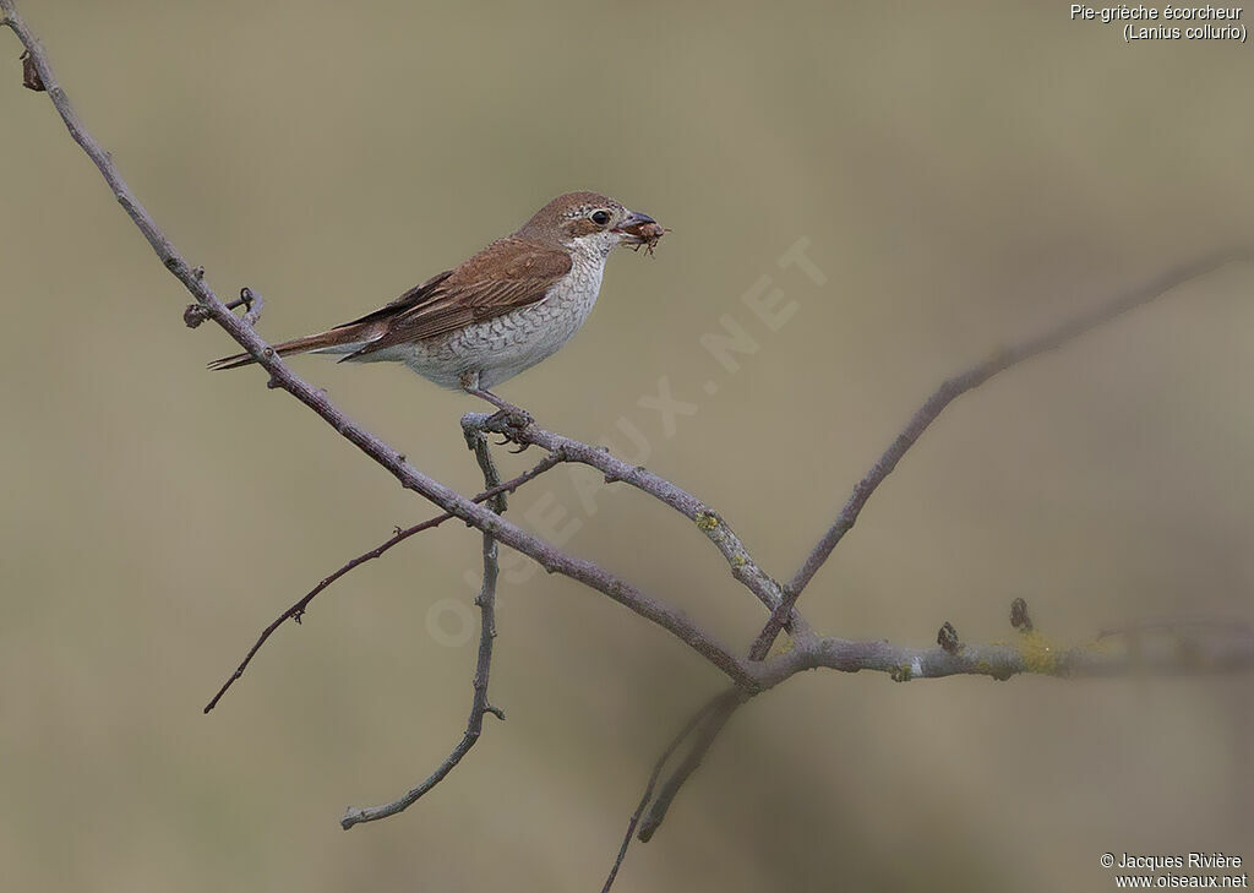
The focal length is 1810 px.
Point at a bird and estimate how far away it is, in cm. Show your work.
Pixel: (491, 301)
Edges: (210, 365), (658, 226)
Size in the image = √((658 - 210)² + (365 - 226)²) = 469 px
Physical size ≈ 17.0 cm
Distance = focal length · physical size / size in the image = 1810 · 17.0 / 469 = 65.6 cm
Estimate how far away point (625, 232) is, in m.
0.682
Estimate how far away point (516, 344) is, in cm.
65.1
